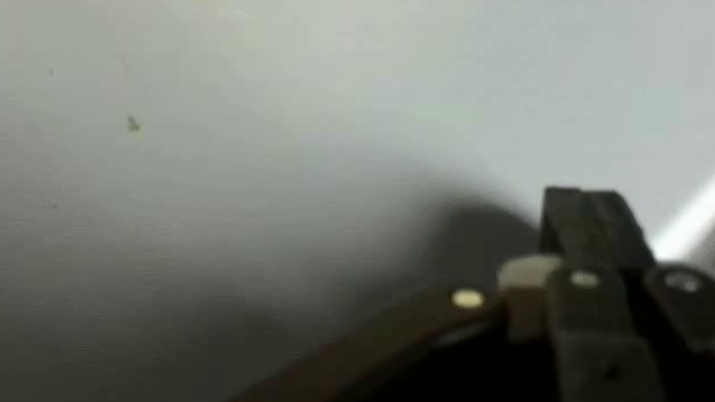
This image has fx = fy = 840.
Does the spot at (566, 229) or the spot at (600, 395) sit farther from the camera? Answer: The spot at (566, 229) is farther.
Distance, the spot at (342, 277) to the spot at (256, 363) in mm? Answer: roughly 27 mm
How far is the spot at (342, 277) from me, looking through this camera in mm? Answer: Close to 184 mm.
